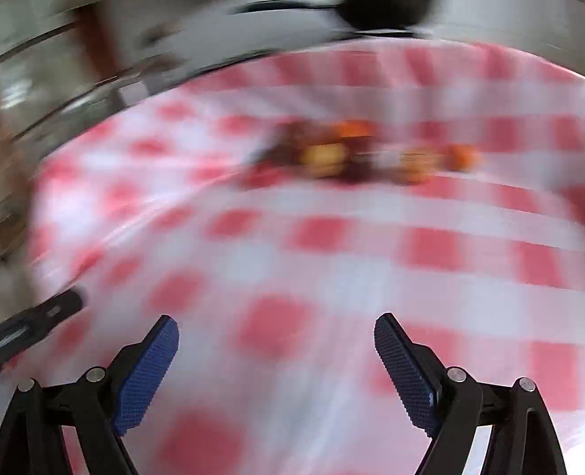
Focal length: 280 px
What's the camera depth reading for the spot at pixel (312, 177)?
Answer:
39.0 cm
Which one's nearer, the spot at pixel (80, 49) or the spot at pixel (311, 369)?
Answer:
the spot at pixel (311, 369)
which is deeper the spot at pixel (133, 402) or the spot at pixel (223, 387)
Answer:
the spot at pixel (223, 387)
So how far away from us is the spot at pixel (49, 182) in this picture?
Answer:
28.9 cm
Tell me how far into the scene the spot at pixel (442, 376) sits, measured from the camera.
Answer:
6.7 cm
